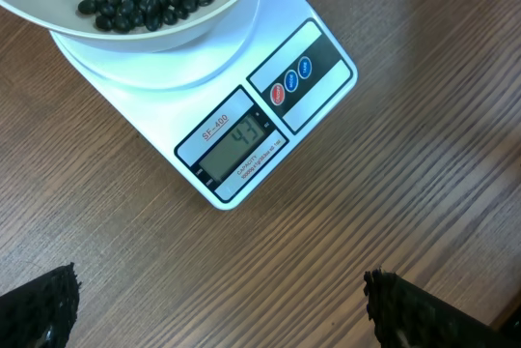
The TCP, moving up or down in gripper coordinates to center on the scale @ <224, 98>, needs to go 0.024 metres up.
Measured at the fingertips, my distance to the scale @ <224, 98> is 0.152 metres.
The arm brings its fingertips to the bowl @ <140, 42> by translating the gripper 0.039 metres to the left, 0.064 metres up and 0.079 metres forward.
